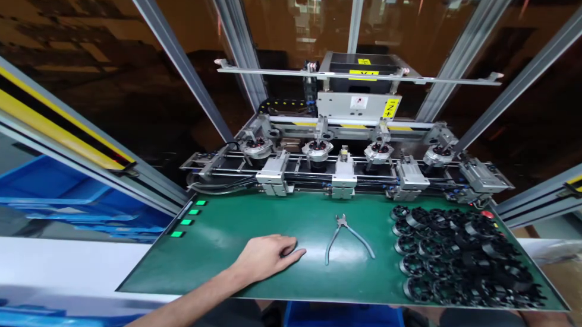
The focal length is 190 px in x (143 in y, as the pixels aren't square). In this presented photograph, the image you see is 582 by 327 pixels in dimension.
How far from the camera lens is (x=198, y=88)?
0.73 metres

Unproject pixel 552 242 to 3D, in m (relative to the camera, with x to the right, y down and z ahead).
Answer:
(0.795, 0.332, 0.418)

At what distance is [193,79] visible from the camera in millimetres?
701

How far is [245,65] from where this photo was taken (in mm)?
973

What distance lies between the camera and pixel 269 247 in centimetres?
44.4

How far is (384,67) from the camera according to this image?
0.44 meters

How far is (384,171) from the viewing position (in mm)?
594

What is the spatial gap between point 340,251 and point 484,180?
433 millimetres

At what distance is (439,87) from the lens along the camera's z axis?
82.7 centimetres

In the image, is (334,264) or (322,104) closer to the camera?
(334,264)

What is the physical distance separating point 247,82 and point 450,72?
41.28 inches

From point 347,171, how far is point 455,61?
0.95 m

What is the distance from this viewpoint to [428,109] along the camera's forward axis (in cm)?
95.5

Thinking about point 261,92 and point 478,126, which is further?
point 261,92

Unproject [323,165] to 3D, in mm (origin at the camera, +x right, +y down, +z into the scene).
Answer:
(119, 10, 645)

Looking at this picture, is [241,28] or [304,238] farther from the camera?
[241,28]

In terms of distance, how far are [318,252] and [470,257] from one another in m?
0.33

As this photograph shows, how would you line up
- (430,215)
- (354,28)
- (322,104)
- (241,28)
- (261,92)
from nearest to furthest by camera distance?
(430,215) → (322,104) → (354,28) → (241,28) → (261,92)

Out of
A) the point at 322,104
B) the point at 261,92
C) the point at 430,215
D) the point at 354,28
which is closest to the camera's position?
the point at 430,215

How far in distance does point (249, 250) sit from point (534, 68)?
1.02m

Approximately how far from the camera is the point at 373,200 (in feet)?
1.77

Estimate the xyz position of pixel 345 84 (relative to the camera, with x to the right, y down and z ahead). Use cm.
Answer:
(16.1, -31.5, 51.7)

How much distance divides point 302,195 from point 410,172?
0.34 metres
